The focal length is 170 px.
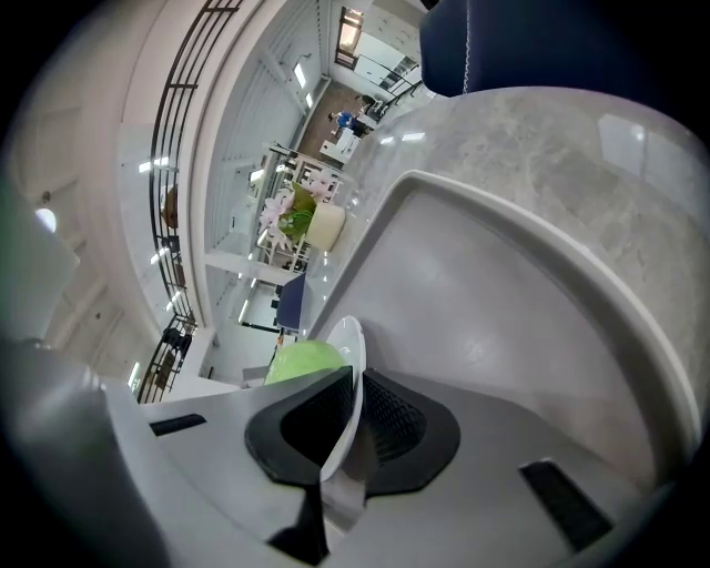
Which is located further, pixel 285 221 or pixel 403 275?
pixel 285 221

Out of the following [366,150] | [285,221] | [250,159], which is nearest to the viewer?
[285,221]

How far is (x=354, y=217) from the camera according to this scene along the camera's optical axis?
1.094ft

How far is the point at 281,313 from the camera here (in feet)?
2.410

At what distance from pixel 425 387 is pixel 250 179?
465.8 cm

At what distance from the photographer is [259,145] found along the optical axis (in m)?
2.789

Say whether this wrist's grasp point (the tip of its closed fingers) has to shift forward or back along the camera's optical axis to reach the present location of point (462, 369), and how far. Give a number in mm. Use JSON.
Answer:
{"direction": "back", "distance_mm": 34}

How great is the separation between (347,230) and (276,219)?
6.27 inches

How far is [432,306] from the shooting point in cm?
10.1

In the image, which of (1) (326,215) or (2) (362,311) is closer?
(2) (362,311)

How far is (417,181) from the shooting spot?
12.5 centimetres

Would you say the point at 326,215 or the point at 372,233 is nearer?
the point at 372,233

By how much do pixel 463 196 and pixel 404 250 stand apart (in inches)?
2.57

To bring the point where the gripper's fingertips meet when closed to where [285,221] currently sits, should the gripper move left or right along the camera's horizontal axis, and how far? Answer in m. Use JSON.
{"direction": "left", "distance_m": 0.153}

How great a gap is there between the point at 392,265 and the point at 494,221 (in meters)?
0.091

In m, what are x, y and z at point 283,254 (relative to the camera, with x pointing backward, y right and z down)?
(-3.258, -1.501, -0.665)

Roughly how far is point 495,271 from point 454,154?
0.416 ft

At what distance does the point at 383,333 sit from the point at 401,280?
0.047 m

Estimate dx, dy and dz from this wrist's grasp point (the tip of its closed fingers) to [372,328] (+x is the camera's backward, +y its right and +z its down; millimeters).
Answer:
(-47, 22, -14)

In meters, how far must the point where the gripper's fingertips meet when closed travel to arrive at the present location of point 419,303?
0.066

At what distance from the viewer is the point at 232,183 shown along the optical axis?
2561 mm

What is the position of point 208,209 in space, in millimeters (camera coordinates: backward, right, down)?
(-2023, -2382, -1251)

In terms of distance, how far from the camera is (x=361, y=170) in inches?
16.38

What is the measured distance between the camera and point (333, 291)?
0.232m

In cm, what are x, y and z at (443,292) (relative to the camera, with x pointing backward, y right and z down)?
(-9.6, 5.3, 0.3)

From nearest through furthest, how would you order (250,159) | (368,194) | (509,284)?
(509,284)
(368,194)
(250,159)

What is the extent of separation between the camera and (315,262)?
2.063ft
